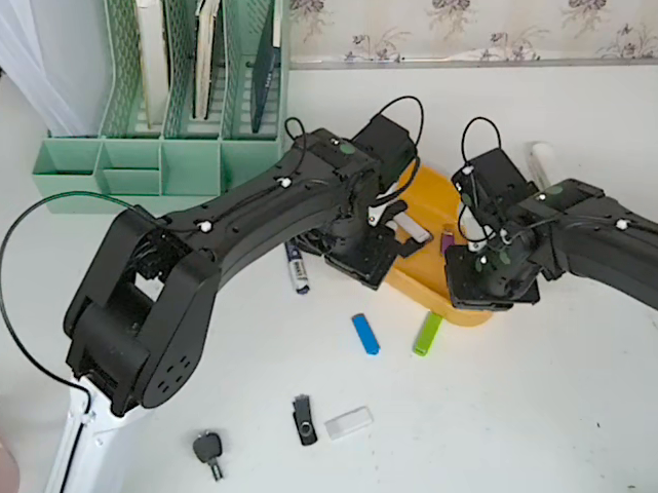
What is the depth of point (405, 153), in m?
0.803
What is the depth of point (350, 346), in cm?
92.9
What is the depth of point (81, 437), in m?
0.583
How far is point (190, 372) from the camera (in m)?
0.576
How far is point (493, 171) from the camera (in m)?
0.761
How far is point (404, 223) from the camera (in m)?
1.028
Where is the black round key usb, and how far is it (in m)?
(206, 448), 0.815 m
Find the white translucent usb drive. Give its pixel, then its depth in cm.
(352, 419), 86.7 cm
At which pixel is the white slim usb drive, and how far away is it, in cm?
(410, 406), 88.2 cm
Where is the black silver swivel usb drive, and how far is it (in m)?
(302, 408), 0.873 m
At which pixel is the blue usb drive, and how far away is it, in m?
(360, 321), 0.945 m
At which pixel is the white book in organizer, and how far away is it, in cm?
(155, 100), 107.5 cm
